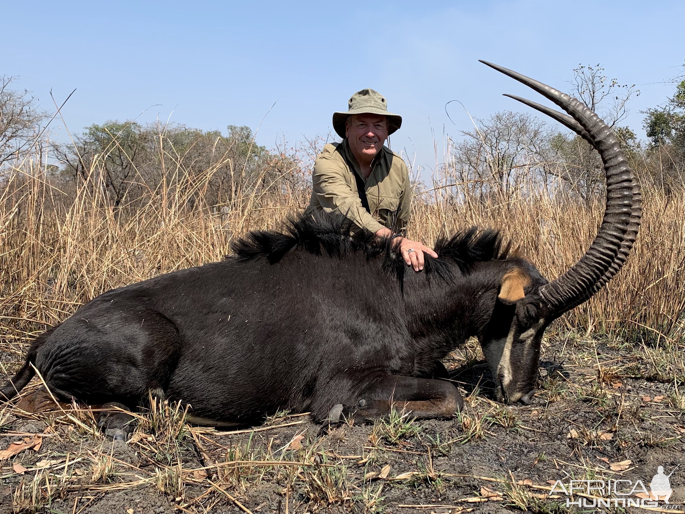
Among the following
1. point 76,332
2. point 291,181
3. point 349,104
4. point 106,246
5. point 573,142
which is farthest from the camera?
point 573,142

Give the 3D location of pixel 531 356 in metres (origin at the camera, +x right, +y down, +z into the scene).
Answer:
(1.37, 0.72, 3.93)

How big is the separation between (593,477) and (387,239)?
205cm

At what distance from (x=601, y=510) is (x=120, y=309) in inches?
119

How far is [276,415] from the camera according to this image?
3.77 meters

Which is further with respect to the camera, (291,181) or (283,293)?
(291,181)

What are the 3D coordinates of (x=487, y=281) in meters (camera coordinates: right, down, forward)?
(1.06, 0.18, 3.98)

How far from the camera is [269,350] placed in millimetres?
3670

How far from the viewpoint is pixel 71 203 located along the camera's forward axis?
24.9ft

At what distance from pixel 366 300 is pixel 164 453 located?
5.35 feet

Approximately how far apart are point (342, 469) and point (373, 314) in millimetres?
1231

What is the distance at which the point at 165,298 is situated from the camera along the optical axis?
148 inches

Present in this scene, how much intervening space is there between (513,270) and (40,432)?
11.0ft

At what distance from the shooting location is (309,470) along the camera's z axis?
2.82 metres

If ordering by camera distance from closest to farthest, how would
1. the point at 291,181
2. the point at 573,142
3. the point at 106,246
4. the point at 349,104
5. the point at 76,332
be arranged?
the point at 76,332
the point at 349,104
the point at 106,246
the point at 291,181
the point at 573,142

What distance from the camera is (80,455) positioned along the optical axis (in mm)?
3111

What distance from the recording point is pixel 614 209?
365 centimetres

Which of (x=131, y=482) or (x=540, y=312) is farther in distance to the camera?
(x=540, y=312)

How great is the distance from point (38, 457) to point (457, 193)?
5994 millimetres

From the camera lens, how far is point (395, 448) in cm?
320

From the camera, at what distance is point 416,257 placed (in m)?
3.98

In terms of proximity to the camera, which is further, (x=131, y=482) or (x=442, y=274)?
(x=442, y=274)

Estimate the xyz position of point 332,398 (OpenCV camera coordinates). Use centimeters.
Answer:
(-6, 95, 364)
